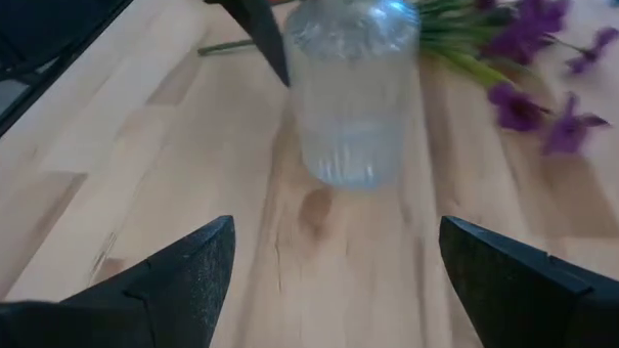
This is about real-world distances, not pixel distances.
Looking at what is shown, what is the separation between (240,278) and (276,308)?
0.024 m

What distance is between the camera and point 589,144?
0.640ft

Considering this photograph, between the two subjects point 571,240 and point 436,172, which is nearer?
point 571,240

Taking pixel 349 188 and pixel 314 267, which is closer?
pixel 314 267

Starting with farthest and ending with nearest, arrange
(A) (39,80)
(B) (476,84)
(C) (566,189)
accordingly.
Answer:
1. (A) (39,80)
2. (B) (476,84)
3. (C) (566,189)

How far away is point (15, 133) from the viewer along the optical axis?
0.850ft

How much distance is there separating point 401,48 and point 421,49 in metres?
0.149

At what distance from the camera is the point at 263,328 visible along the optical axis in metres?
0.150

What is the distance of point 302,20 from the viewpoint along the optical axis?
0.459 feet

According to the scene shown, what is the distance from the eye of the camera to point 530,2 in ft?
0.790

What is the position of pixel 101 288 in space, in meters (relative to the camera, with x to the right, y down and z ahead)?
(-0.039, 0.021, 0.062)

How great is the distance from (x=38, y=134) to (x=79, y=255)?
13.3 centimetres

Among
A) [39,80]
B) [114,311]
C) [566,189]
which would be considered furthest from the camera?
[39,80]

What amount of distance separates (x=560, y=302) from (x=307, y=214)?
132mm

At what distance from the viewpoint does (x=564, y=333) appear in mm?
62

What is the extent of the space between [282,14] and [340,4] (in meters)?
0.226

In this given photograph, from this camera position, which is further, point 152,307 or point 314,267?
point 314,267

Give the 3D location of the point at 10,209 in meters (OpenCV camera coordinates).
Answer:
(-0.190, 0.022, 0.210)

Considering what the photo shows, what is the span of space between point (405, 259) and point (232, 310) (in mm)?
86

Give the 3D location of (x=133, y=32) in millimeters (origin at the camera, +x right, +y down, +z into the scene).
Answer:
(-187, -150, 349)

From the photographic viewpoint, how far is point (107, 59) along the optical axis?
1.044ft

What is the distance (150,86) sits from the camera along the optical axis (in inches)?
11.08

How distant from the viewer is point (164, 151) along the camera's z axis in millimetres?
229
